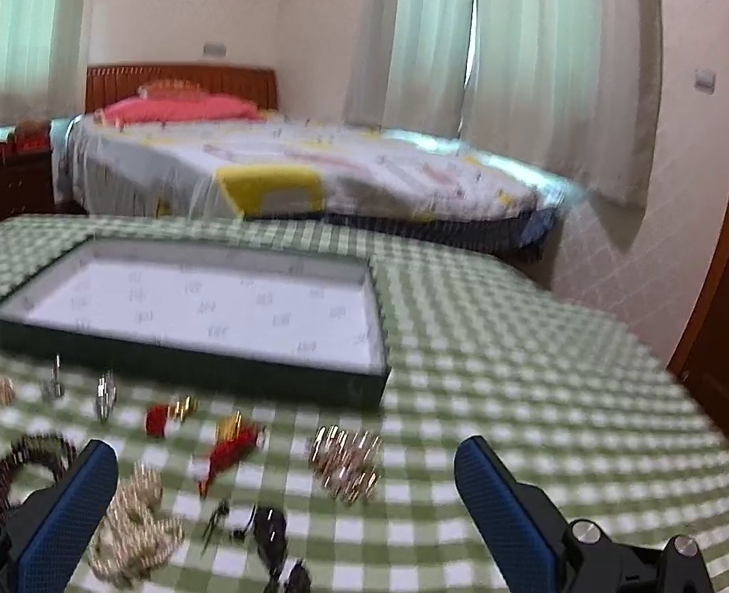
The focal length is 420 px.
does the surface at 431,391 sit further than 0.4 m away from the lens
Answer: No.
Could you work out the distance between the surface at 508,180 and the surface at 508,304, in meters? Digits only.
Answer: 1.13
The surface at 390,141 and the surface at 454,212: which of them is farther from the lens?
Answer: surface at 390,141
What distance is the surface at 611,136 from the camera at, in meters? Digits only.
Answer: 1.31
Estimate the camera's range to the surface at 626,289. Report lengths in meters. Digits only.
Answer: 1.46
